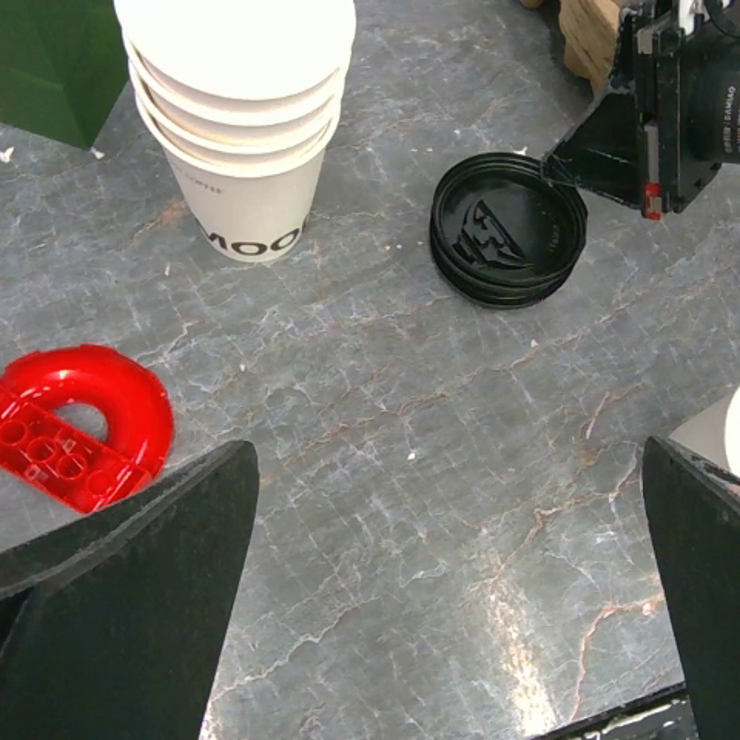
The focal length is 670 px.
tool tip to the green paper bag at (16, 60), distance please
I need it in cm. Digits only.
33.4
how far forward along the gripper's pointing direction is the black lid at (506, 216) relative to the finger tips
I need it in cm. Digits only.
25.1
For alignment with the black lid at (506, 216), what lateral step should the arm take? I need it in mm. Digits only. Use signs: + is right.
34
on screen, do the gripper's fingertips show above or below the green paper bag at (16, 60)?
below
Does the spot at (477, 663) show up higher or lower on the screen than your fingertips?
lower
